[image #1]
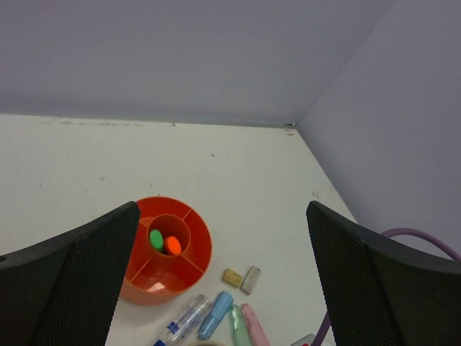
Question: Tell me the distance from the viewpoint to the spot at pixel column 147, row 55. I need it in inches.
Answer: about 22.4 inches

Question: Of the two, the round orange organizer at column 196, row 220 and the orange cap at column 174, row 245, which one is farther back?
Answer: the round orange organizer

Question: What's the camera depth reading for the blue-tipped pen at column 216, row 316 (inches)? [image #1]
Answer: about 17.7 inches

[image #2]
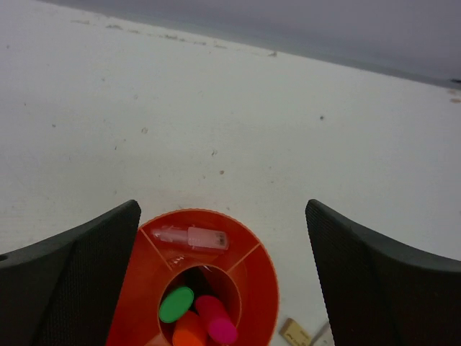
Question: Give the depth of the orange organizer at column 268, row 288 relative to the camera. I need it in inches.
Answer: about 9.9 inches

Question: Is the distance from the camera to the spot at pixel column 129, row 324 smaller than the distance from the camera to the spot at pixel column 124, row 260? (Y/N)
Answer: N

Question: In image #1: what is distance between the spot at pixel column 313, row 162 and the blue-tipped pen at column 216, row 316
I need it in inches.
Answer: about 22.6 inches

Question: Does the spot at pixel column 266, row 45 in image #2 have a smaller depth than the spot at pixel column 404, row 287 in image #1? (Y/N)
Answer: N

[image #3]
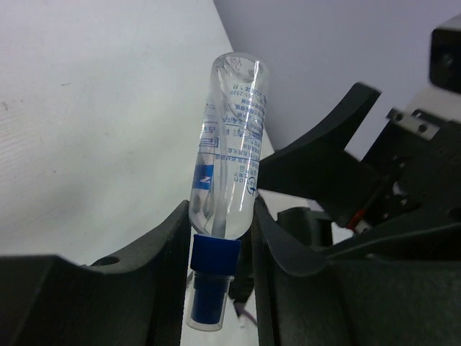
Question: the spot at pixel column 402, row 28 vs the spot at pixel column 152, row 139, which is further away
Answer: the spot at pixel column 402, row 28

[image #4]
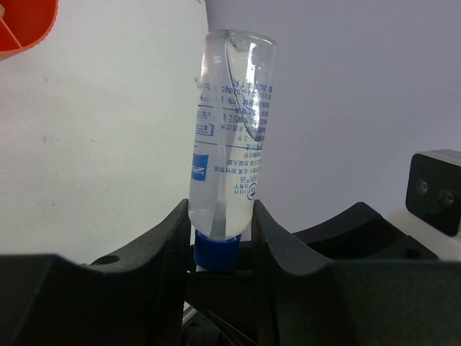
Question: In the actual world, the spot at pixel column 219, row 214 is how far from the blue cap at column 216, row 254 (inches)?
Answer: about 0.8 inches

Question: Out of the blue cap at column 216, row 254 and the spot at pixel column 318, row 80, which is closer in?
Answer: the blue cap at column 216, row 254

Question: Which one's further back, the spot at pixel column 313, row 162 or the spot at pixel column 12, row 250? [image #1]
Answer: the spot at pixel column 313, row 162

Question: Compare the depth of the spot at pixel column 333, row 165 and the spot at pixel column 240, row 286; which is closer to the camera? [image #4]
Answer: the spot at pixel column 240, row 286

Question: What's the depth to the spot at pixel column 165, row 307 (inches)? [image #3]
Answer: about 3.5 inches

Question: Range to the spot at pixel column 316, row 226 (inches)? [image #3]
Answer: about 15.6 inches

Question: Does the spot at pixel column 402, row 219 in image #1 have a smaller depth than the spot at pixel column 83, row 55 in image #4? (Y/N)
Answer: N

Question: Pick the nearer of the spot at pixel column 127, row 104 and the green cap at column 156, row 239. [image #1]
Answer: the green cap at column 156, row 239

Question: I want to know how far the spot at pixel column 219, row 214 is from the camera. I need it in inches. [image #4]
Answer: about 5.0 inches

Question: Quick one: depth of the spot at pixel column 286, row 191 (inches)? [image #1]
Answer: about 29.0 inches

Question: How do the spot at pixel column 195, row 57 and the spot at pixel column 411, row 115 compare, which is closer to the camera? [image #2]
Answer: the spot at pixel column 195, row 57

